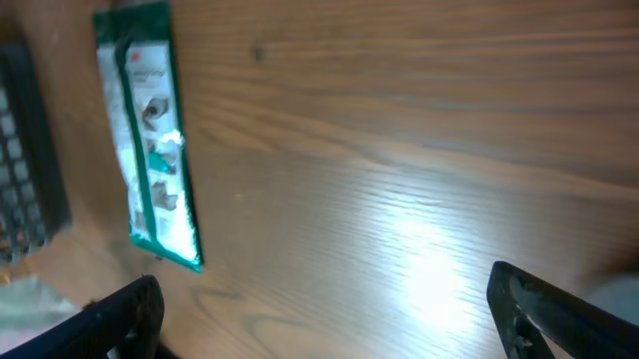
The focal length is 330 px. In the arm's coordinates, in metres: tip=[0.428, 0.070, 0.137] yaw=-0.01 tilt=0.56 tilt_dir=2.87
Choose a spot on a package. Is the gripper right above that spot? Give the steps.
Package: pixel (136, 56)
Going straight down, the gripper lands at: (433, 176)
Error right in the image: about -0.300 m
Error up in the image: about 0.085 m
Image right, in the arm's axes = (cos(yaw), sin(yaw)) = (cos(-0.01), sin(-0.01)) = (1.000, -0.010)
Image up, in the arm's axes = (-sin(yaw), cos(yaw)) = (0.010, 1.000)
Move = error right * image right + error up * image up = -0.300 * (1.000, -0.010) + 0.085 * (0.010, 1.000) = (-0.299, 0.088) m
Goal = tip + move = (0.428, 0.070) + (-0.299, 0.088) = (0.129, 0.158) m
Distance to move = sqrt((-0.299)^2 + 0.088^2) = 0.312 m
Lined up (within 0.02 m)? 0.312 >= 0.02, so no
